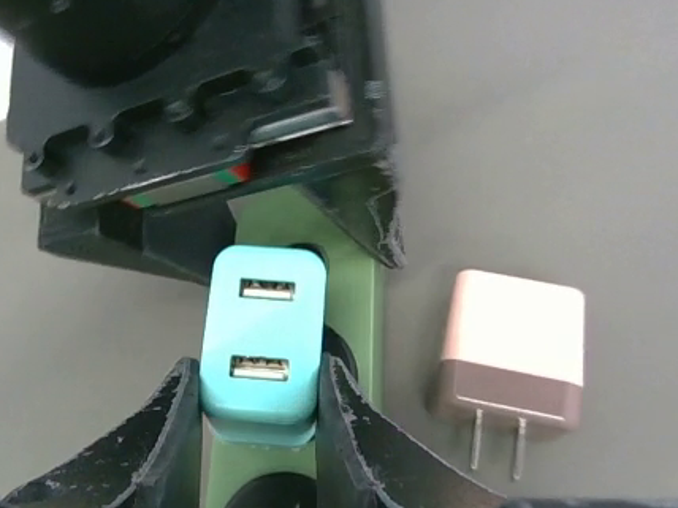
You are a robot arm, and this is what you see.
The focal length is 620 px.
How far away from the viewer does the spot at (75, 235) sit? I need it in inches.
Approx. 6.0 inches
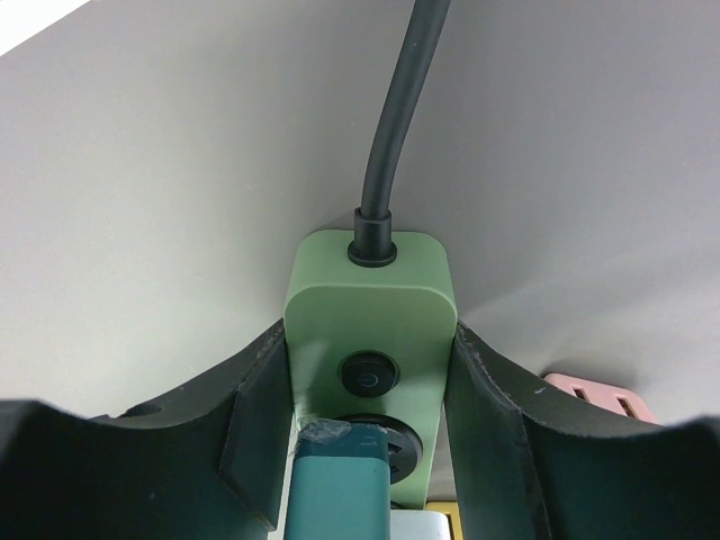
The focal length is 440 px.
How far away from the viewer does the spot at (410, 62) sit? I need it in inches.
Approx. 3.7 inches
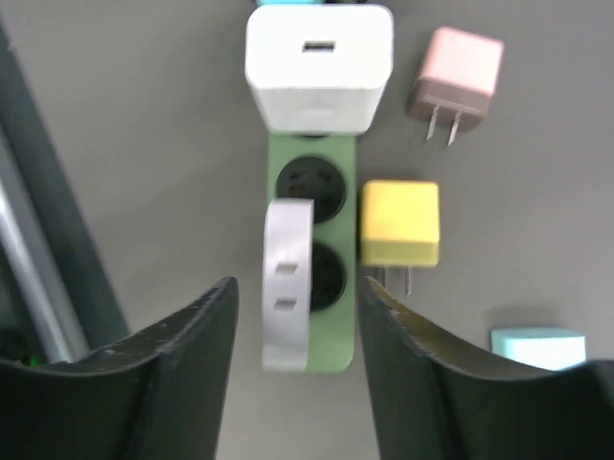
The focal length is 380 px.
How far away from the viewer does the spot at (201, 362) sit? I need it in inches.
Approx. 3.5 inches
